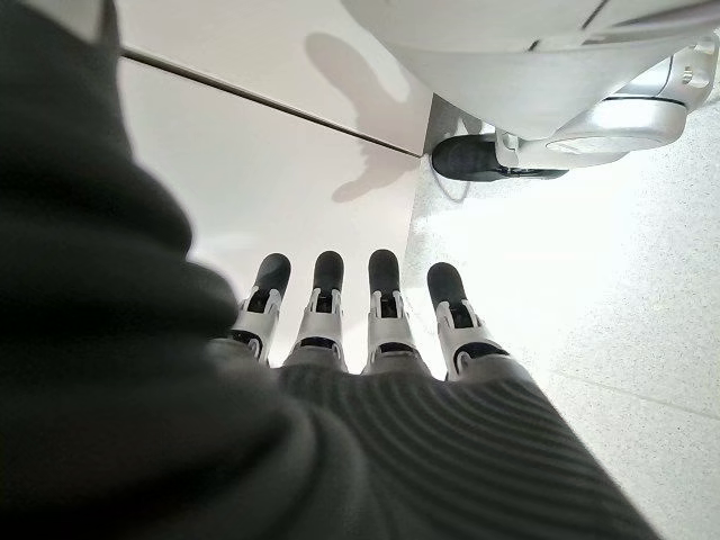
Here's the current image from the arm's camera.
Which has the larger distance to the camera, the spot at pixel 713,197 or the spot at pixel 569,406?

spot at pixel 569,406

How far into the scene is the spot at pixel 462,214, counting from the camera? Measure in mm. Digits only.

550

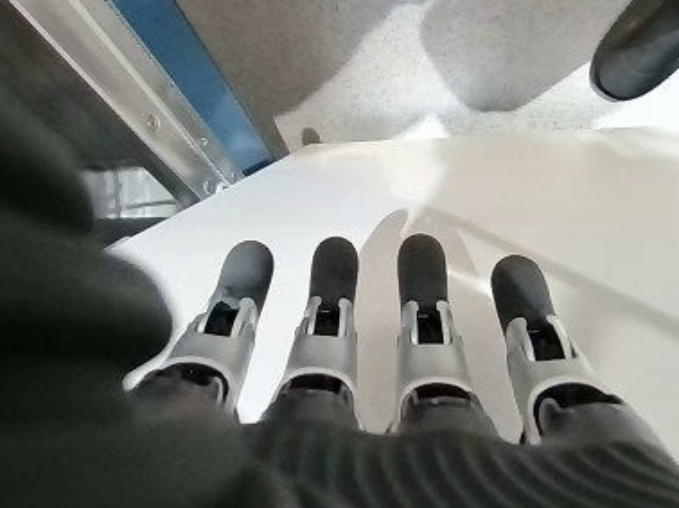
Which has the larger distance to the camera, the spot at pixel 282,43 or the spot at pixel 158,6?

spot at pixel 282,43

How far into the scene is the spot at pixel 343,128, counting from the camera? Measure in mm. Digits only.

574

